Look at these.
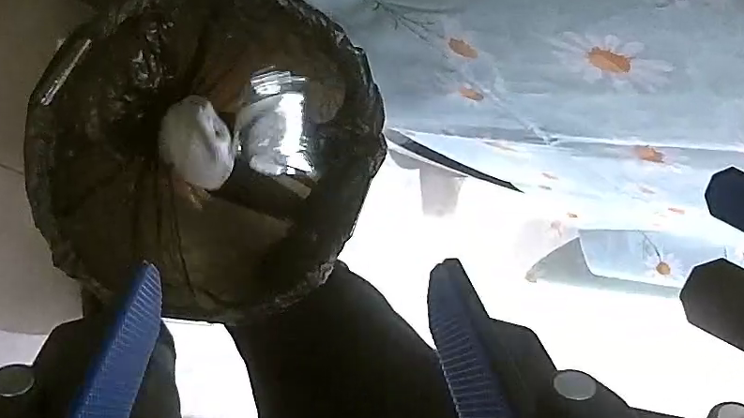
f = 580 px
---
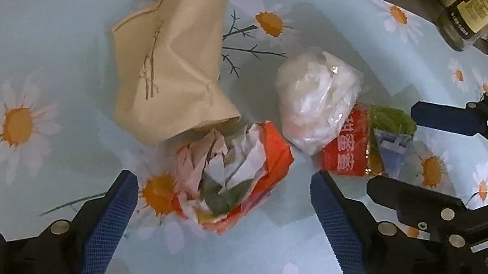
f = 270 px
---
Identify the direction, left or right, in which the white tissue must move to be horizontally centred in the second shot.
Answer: Left.
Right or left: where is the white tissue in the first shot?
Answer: Left.
